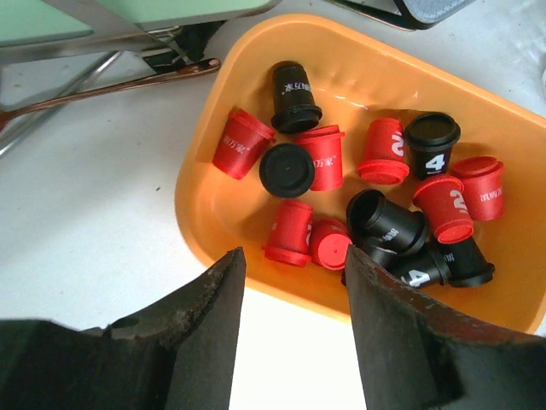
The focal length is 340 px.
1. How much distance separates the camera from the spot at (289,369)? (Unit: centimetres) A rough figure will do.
approximately 26cm
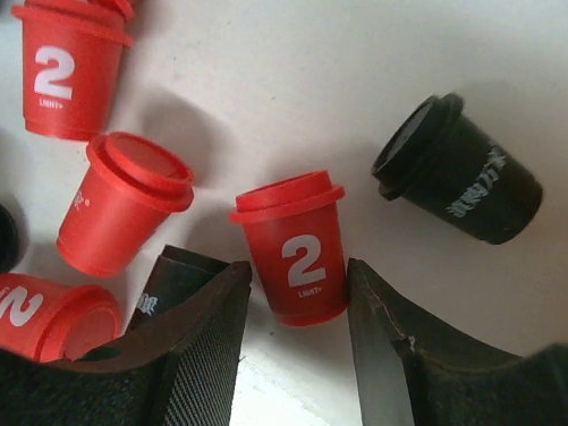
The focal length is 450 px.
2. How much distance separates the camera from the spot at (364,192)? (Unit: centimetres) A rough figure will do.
approximately 15cm
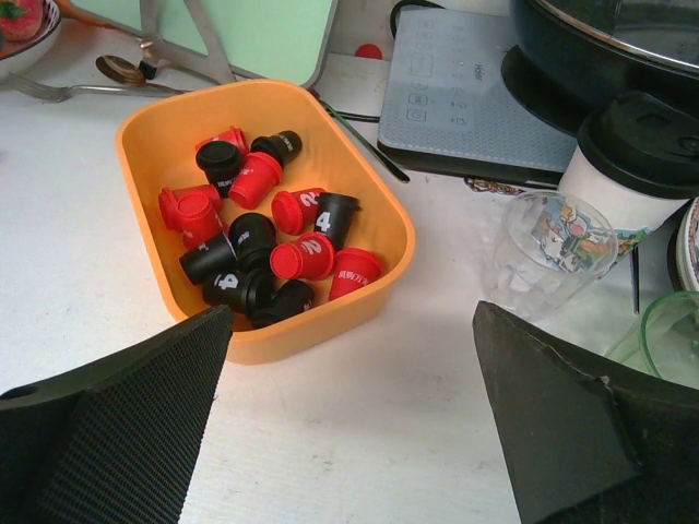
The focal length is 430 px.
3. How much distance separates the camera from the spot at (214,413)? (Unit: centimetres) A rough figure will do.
approximately 27cm
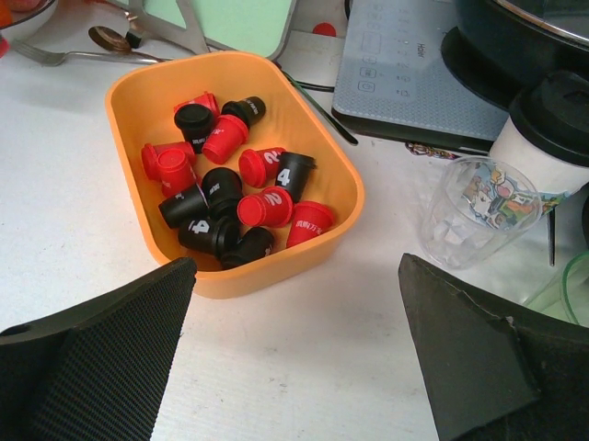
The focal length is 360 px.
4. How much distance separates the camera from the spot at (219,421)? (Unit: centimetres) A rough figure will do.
approximately 24cm
